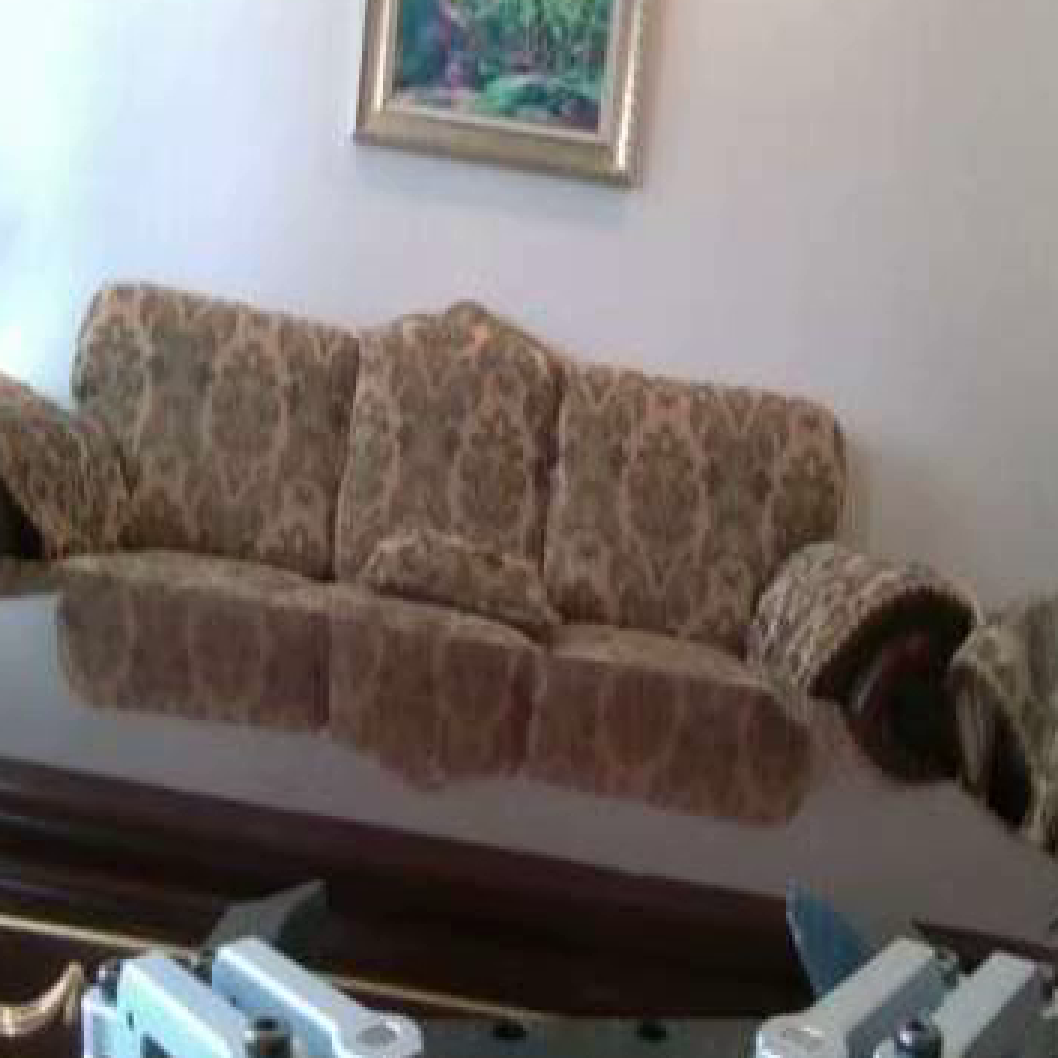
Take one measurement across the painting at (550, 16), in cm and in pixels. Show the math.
Physical size ≈ 79.3 cm
Edges: (371, 1), (648, 25)
Size in the image = √((648 − 371)² + (25 − 1)²) = 278 px
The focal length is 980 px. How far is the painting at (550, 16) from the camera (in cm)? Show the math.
Depth = focal length × physical size / size in the image = 980 × 79.3 / 278 = 279.5 cm
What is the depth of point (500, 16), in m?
2.782
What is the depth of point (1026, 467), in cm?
281.3
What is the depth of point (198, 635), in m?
1.257
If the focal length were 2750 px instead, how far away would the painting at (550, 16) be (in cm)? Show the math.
Depth = focal length × physical size / size in the image = 2750 × 79.3 / 278 = 784.4 cm
